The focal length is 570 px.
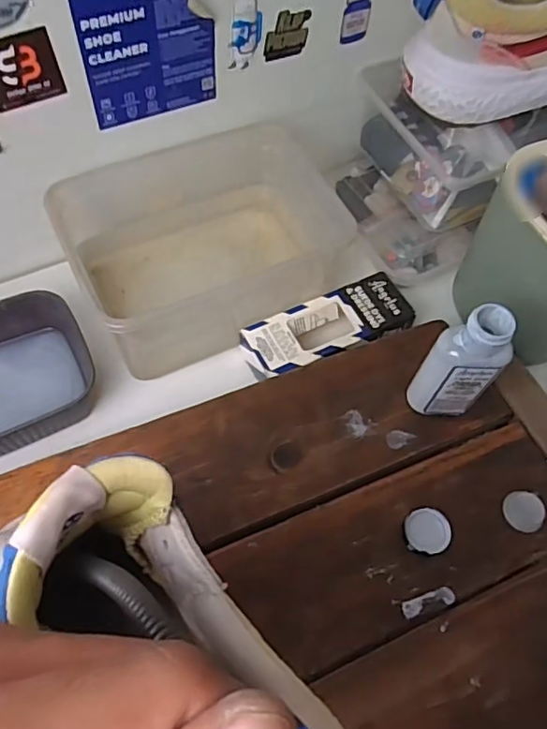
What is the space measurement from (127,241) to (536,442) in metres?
0.374

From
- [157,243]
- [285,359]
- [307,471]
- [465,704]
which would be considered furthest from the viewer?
[157,243]

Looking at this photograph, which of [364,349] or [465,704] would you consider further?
[364,349]

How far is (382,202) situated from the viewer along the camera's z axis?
1.839 feet

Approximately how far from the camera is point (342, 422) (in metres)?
0.416

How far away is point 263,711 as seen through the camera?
4.18 inches

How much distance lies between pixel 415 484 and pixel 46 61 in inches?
15.07

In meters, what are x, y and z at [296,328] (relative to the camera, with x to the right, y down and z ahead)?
(0.019, -0.030, 0.476)

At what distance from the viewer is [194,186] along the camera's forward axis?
20.05 inches

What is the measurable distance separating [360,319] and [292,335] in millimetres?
59

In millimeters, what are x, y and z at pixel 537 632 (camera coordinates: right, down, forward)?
(164, 167, 354)

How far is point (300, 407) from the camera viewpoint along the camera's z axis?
1.383 ft

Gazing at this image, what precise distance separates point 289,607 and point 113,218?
0.341 m

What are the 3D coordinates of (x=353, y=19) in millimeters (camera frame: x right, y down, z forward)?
(67, -288, 474)

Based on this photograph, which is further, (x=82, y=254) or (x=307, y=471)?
(x=82, y=254)

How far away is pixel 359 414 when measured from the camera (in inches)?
16.48

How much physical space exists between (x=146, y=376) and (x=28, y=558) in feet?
0.965

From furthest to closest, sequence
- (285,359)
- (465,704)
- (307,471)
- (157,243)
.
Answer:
(157,243) → (285,359) → (307,471) → (465,704)

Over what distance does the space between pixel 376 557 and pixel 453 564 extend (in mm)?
51

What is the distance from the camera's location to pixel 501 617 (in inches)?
14.10

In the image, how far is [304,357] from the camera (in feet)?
1.482

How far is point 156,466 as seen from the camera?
0.198 metres

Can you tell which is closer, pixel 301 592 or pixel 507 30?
pixel 301 592
